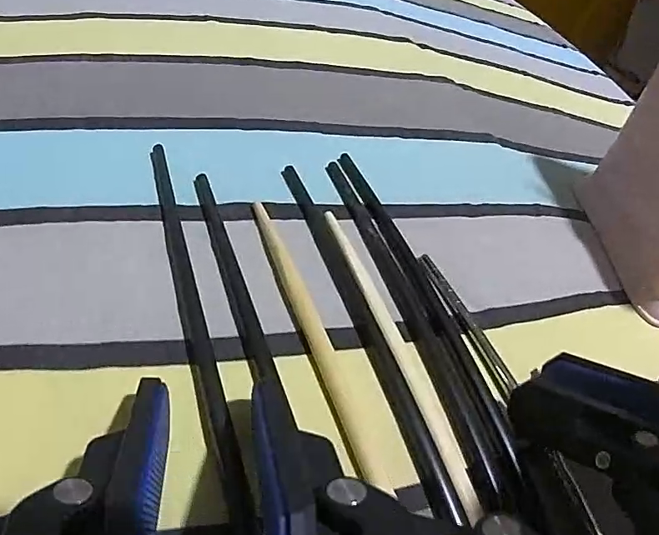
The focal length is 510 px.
Query: I'd like the distance from the camera to the spot at pixel x=318, y=262.
Result: Roughly 17.3 centimetres
Query: Find the distance between the spot at pixel x=337, y=228 and the camera.
Result: Roughly 18.2 centimetres
Query: Any idea how far the spot at pixel x=337, y=228 is from the spot at pixel x=57, y=484?
Result: Roughly 13.0 centimetres
Query: What's the difference between how far the spot at pixel x=301, y=7 is and how far the spot at pixel x=428, y=522 is from the camera?
Result: Roughly 23.8 centimetres
Query: I wonder if the spot at pixel x=427, y=214 is further away from the camera than the spot at pixel x=57, y=484.
Result: Yes
Query: In this picture, how far from the camera is the spot at pixel x=489, y=55?
Result: Roughly 38.1 centimetres
Query: Can you estimate how far the spot at pixel x=428, y=522 is from the spot at pixel x=489, y=55?
Result: Roughly 38.8 centimetres
